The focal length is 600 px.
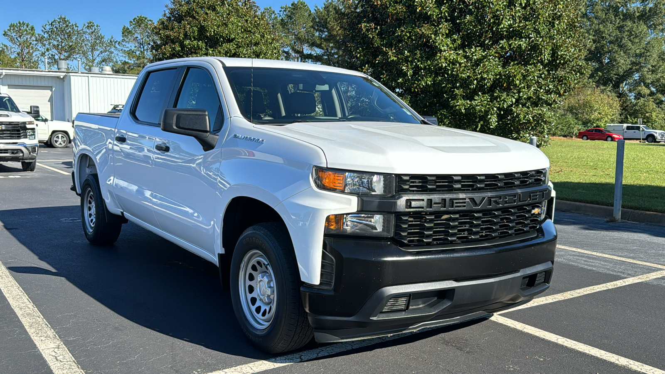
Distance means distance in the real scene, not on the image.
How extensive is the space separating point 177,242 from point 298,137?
72.0 inches

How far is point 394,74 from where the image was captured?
1363cm

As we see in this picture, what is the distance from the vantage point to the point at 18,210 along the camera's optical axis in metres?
9.01

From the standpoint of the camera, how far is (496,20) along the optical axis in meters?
12.9

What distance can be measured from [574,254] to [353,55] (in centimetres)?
970

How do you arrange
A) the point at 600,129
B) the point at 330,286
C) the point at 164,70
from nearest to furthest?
the point at 330,286
the point at 164,70
the point at 600,129

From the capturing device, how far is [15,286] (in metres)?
5.18

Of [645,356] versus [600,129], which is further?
[600,129]

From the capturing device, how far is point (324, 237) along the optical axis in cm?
325

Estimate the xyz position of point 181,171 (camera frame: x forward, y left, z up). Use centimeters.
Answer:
(456, 114, 12)

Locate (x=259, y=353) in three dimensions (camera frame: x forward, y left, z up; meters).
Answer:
(3.83, 0.47, -1.06)

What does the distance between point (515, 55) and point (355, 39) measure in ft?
12.6

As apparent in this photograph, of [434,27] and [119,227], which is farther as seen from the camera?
[434,27]

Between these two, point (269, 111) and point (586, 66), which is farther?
point (586, 66)

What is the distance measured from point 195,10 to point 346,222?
21.3 m

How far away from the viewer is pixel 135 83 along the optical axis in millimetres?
6133

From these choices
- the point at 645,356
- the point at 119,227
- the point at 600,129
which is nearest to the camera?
the point at 645,356

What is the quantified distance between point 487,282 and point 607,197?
8846 millimetres

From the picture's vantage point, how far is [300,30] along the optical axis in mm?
65250

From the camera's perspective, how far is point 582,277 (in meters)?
5.85

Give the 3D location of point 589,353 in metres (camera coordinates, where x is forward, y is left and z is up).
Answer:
(3.92, -1.67, -1.09)

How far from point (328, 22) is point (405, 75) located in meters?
44.3

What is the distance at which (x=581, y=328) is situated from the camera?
14.4ft
